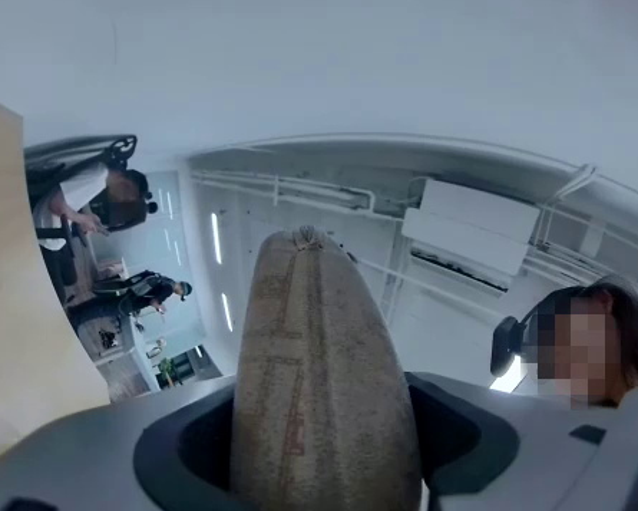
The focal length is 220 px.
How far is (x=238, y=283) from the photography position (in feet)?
18.54

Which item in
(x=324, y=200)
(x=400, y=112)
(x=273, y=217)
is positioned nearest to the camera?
(x=400, y=112)

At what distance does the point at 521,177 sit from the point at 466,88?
1552 millimetres

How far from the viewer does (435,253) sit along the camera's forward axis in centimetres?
170.7

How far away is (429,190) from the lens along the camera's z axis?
1.56m

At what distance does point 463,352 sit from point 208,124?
10.531 ft

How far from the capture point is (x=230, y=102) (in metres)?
0.69

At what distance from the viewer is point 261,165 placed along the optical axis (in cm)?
380.2

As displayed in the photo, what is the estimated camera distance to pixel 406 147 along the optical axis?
1.87m

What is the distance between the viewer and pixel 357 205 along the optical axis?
206.9 centimetres

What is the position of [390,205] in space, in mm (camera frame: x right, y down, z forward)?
(687, -483, 2000)

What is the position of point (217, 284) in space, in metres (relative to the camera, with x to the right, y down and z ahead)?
(-2.908, 0.818, 5.852)

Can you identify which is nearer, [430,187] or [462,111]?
[462,111]

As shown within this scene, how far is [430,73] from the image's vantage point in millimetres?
346

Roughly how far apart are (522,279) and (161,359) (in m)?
4.18

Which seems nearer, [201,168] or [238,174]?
[238,174]

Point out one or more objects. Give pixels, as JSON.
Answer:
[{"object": "case", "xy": [320, 378]}]

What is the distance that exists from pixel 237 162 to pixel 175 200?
5.672 ft
